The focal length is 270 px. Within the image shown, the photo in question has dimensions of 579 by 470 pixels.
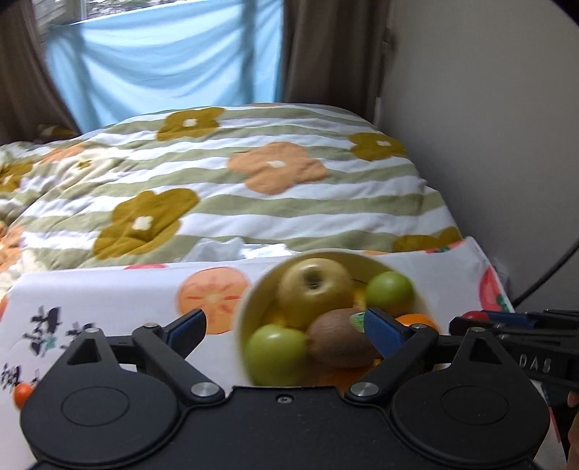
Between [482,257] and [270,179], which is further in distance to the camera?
[270,179]

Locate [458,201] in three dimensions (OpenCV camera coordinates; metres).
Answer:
(0.632, -0.180, 0.827)

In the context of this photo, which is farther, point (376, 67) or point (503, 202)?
point (376, 67)

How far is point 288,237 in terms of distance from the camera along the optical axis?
0.603 meters

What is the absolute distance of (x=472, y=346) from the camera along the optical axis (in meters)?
0.075

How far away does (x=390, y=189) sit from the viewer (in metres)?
0.716

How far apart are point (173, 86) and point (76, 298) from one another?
1.344 metres

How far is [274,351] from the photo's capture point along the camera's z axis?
196 millimetres

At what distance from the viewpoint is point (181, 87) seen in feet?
3.862

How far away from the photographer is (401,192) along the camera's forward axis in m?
0.703

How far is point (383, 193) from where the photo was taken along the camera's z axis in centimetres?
70.9

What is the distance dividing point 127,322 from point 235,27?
1.425 metres

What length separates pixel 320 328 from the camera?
0.630ft

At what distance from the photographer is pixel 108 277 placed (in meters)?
0.289

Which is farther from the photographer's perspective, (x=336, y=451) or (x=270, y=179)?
(x=270, y=179)

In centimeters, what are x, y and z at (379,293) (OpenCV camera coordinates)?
(9.0, 4.1, 24.4)

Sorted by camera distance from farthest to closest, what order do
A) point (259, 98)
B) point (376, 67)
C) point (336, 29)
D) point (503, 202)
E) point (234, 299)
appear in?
point (259, 98) → point (376, 67) → point (336, 29) → point (503, 202) → point (234, 299)

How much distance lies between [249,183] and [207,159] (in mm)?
193

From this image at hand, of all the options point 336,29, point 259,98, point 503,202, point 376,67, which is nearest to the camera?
point 503,202

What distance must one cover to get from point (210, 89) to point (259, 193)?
0.968 meters

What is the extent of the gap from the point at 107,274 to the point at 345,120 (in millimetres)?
1088

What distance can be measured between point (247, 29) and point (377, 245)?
1264 millimetres

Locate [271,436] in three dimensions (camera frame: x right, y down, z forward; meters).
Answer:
(-0.003, 0.039, 0.047)
